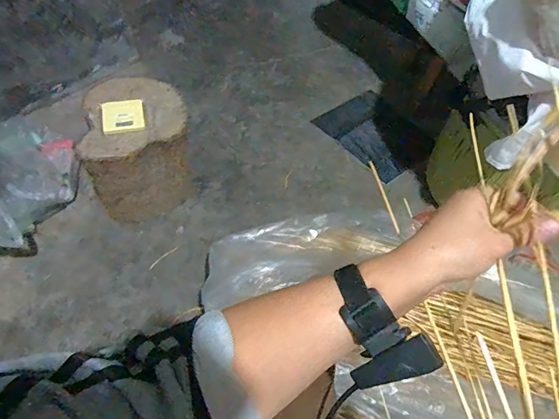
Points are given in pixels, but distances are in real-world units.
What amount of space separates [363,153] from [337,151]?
0.078 m

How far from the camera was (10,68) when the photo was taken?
3.241 ft

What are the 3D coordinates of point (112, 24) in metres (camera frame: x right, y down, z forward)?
(-0.503, -0.560, 1.166)

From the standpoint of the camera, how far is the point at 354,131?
47.24 inches

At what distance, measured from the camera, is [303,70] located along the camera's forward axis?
133.9cm

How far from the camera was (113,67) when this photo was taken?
1228 mm

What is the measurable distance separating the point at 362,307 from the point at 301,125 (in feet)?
3.028

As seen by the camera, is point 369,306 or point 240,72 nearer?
point 369,306

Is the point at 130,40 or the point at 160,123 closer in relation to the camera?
the point at 160,123

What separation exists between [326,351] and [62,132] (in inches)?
37.25

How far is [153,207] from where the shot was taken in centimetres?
91.3

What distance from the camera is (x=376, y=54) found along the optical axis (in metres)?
1.284

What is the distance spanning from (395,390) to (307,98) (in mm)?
903

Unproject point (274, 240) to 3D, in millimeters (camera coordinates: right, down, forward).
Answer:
(-10, 63, 802)

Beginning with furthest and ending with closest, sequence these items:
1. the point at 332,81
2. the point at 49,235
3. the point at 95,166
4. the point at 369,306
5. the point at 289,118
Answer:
the point at 332,81 → the point at 289,118 → the point at 49,235 → the point at 95,166 → the point at 369,306

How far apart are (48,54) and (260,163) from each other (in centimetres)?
64.0

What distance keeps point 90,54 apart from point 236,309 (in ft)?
3.647

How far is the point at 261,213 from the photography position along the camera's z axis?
3.277ft

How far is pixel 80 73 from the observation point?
1125mm

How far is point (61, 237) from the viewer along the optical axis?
89.2 centimetres

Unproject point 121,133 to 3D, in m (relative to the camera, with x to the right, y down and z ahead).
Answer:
(-0.303, -0.146, 0.740)

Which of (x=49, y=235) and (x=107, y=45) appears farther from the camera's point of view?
(x=107, y=45)

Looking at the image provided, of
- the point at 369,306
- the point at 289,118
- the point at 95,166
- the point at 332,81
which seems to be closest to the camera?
the point at 369,306
